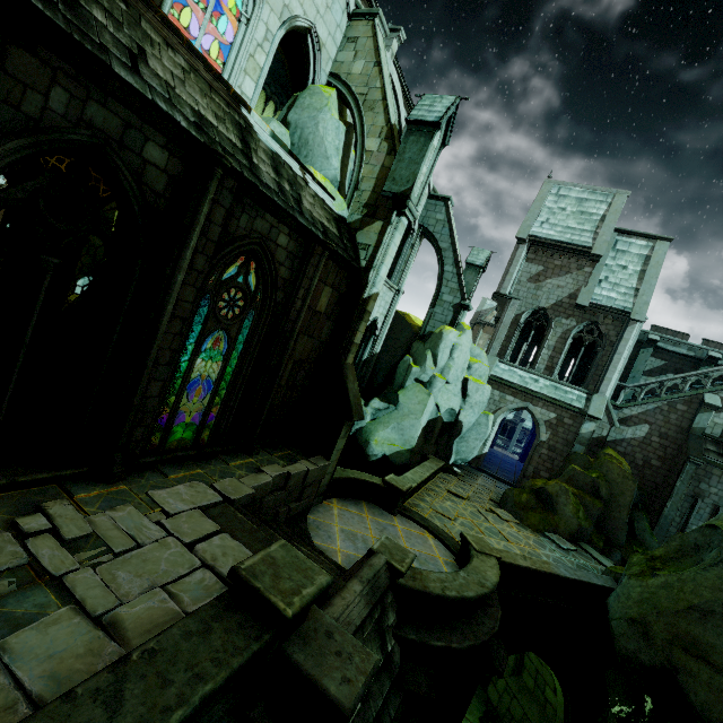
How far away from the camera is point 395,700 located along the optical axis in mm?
6707

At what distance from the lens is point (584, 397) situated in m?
22.8

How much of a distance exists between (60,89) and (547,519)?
20.9 m

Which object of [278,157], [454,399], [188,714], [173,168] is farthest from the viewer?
[454,399]

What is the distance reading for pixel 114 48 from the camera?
461 centimetres

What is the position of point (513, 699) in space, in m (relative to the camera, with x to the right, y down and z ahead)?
(6.21, 13.82, 14.77)

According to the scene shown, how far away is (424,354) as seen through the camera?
20391 mm

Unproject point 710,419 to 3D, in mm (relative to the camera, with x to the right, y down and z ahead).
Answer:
(19944, 3329, 20688)

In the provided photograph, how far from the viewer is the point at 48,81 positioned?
4.07m

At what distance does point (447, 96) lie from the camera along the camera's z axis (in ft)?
35.6

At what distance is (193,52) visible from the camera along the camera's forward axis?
20.6 ft

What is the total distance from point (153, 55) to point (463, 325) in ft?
60.7

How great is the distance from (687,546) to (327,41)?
19.9 meters

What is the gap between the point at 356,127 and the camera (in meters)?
11.9

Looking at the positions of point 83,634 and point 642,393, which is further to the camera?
point 642,393

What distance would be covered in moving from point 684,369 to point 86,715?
1235 inches

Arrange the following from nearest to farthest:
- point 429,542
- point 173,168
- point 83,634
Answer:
1. point 83,634
2. point 173,168
3. point 429,542

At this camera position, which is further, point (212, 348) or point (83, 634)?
point (212, 348)

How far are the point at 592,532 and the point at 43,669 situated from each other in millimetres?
21630

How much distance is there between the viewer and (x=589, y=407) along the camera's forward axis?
22.1m

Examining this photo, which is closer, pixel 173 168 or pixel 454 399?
pixel 173 168

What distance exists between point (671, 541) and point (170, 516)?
1483 centimetres

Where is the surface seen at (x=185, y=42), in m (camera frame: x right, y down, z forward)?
(-2.97, -5.39, 6.11)
